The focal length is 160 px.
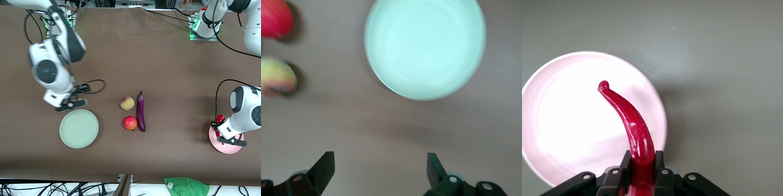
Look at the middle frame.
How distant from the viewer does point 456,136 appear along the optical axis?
38.1cm

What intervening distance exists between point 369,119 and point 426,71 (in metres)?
0.167

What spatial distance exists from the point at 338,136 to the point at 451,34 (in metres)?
0.339

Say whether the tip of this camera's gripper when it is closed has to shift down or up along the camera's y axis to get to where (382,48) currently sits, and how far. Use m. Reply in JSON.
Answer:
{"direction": "up", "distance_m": 0.163}

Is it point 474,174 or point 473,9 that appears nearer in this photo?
point 473,9

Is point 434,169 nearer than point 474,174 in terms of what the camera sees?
Yes

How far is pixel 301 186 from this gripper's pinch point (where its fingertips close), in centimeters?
8.0

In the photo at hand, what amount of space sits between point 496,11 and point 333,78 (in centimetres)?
36.5

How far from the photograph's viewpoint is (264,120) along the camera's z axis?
365 millimetres

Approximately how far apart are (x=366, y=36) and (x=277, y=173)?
16.04 inches

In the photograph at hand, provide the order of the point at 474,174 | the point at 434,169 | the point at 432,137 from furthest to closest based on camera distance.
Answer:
the point at 474,174
the point at 432,137
the point at 434,169

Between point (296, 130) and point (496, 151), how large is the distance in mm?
494

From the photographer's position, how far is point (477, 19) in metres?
0.305

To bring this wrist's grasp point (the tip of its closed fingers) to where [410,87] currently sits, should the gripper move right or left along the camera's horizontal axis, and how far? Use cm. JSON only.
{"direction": "right", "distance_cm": 4.9}

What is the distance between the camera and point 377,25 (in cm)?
30.8

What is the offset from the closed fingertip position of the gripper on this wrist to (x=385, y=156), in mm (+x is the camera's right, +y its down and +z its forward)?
(-8, 84, 229)

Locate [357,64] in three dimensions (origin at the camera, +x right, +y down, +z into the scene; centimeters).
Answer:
(-7.5, -7.4, 33.7)

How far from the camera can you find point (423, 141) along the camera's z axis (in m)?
0.383

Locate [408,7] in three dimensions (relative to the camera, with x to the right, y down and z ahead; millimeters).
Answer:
(32, -179, 307)

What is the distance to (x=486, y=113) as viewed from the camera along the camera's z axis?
36.8 cm

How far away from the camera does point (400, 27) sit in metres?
0.316

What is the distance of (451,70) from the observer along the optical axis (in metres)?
0.337

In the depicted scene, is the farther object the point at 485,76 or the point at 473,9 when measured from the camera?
the point at 485,76

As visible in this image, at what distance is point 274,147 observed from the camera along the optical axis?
0.383 m

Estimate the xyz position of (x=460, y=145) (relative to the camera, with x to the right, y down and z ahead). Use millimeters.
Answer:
(168, 116, 387)

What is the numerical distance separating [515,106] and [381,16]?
36.1cm

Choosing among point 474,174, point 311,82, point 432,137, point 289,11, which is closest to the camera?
point 289,11
